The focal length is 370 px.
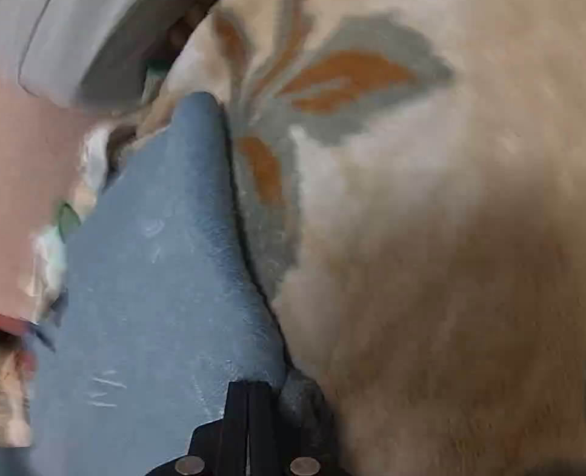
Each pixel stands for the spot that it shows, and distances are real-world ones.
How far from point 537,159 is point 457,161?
2.8 cm

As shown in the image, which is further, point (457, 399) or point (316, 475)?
point (457, 399)

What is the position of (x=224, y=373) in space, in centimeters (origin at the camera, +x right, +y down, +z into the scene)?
(-2.6, 5.2, 13.5)

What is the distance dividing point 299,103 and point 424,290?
0.336 ft

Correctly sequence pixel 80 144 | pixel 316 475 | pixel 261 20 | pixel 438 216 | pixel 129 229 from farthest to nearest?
pixel 80 144
pixel 129 229
pixel 261 20
pixel 438 216
pixel 316 475

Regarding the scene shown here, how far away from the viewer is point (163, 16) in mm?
162

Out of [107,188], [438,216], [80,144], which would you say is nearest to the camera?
[438,216]

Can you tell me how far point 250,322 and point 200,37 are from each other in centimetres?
15.9

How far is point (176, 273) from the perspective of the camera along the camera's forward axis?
0.551ft

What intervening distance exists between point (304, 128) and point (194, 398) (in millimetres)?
127

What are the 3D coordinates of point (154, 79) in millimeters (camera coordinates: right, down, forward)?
(-78, -97, 197)

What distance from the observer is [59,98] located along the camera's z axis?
0.17 meters

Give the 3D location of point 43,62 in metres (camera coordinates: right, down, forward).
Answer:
(-0.132, -0.105, 0.157)

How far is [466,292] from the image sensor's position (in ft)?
0.33

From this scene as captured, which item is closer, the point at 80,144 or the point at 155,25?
the point at 155,25

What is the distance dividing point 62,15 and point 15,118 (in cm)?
21.2

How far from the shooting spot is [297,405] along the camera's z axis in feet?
0.38

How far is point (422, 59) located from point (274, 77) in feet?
0.25

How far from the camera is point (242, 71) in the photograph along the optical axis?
0.610 feet

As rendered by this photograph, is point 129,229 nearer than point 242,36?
No

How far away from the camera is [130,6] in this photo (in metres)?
0.15

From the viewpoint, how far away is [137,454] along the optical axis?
0.17 metres

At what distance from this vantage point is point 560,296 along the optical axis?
0.08 metres
